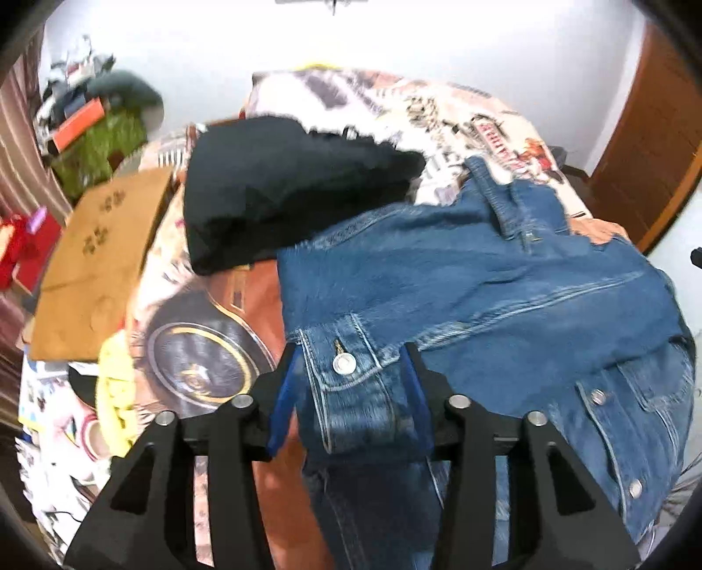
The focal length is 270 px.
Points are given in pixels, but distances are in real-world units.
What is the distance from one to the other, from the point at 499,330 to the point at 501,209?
139mm

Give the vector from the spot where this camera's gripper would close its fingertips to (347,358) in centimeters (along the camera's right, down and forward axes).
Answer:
(-0.3, 1.8, 5.0)

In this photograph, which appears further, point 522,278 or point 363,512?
point 522,278

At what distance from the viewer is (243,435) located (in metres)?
0.063

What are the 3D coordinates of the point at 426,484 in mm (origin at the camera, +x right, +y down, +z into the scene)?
(47, 126, 129)

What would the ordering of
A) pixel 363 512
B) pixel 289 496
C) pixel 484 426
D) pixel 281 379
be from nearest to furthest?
pixel 484 426, pixel 281 379, pixel 363 512, pixel 289 496

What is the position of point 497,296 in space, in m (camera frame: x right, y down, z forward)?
(0.132, 0.013, 0.220)

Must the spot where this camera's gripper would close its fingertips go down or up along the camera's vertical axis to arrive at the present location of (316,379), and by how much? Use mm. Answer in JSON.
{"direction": "down", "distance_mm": 31}

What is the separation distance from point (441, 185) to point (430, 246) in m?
0.115

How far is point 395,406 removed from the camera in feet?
0.519

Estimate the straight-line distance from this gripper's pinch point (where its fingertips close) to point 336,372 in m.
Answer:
0.052

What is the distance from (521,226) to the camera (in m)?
0.260

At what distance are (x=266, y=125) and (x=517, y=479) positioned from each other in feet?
1.348

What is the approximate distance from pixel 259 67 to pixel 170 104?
1.774 ft

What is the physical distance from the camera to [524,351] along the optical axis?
0.185 meters

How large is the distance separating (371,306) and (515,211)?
20.5 centimetres

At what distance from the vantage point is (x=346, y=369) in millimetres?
176

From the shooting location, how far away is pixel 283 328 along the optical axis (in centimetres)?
22.3

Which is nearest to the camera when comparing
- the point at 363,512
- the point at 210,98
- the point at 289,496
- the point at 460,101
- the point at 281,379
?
the point at 281,379

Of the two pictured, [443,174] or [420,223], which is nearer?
[420,223]

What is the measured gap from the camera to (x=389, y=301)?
221 mm

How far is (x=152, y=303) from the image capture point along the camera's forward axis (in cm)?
20.8

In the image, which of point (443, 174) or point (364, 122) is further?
point (364, 122)

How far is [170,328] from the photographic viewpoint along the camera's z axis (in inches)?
7.58

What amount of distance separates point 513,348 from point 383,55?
1377 millimetres

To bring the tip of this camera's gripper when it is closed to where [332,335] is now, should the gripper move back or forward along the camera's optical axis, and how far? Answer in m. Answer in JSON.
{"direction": "forward", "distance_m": 0.069}

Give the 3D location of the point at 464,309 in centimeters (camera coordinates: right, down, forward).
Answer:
(9.5, 2.3, 21.2)
